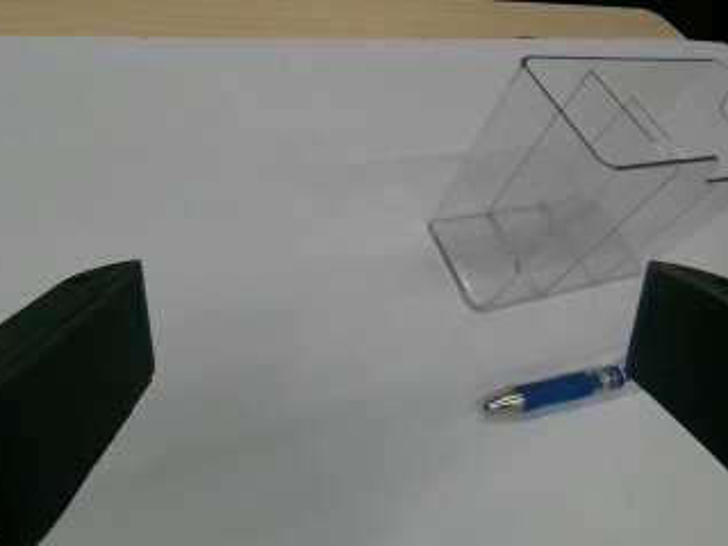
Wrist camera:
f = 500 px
Question: is the organizer thinner than 9 centimetres across
Answer: No.

Question: Between the pen located at (576, 385) and the organizer located at (660, 144), what's the distance (centimeters)?
Answer: 12.2

